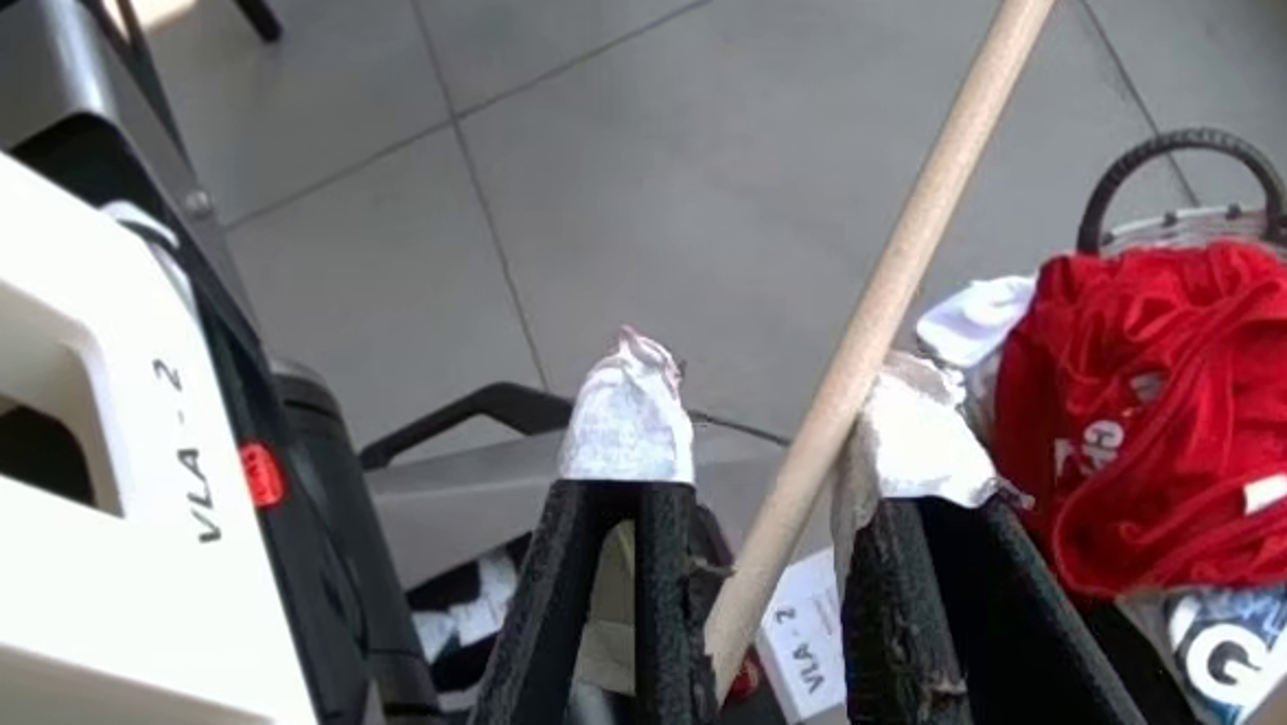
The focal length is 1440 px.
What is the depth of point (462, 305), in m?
1.510
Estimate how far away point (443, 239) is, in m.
1.539
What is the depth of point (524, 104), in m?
1.553
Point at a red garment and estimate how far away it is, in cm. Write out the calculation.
Position in the image: (1207, 369)
Opposite edges: (1202, 248), (1228, 586)
Span in the image = √((1228 - 1202)² + (586 - 248)²) = 339 px
Real span ≈ 20.1 cm
Depth = focal length × real span / span in the image = 1440 × 20.1 / 339 = 85.4 cm
